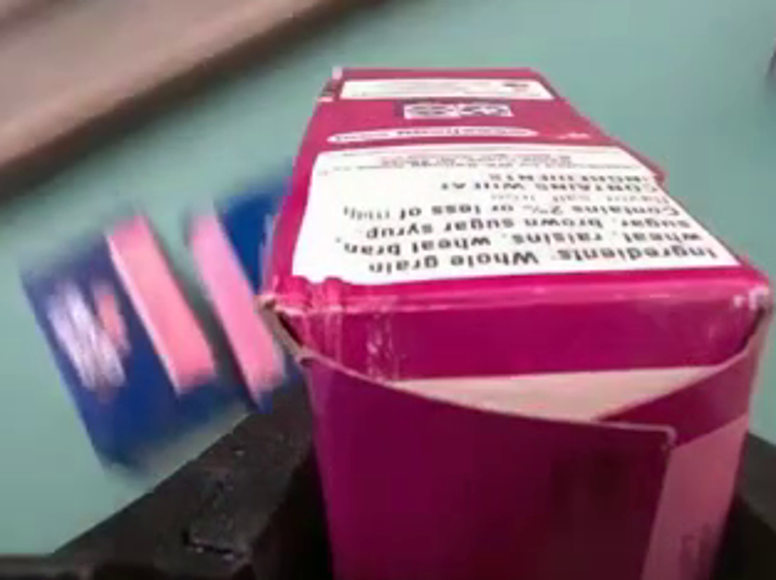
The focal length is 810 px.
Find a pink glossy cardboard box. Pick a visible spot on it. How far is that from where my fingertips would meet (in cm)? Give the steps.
Where the fingertips would meet: pixel (473, 393), depth ≈ 11.0 cm
Pink glossy cardboard box: pixel (514, 335), depth ≈ 5.9 cm
Forward = object depth - fingertip depth = 5.9 - 11.0 = -5.1 cm
Right of the fingertips ≈ -0.2 cm
Down from the fingertips ≈ -1.3 cm
Total distance = sqrt(forward^2 + right^2 + down^2) = sqrt((-5.1)^2 + (-0.2)^2 + (-1.3)^2) = 5.3 cm
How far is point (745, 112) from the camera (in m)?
0.406
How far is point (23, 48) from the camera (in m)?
1.400
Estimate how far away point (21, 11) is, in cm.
143.9
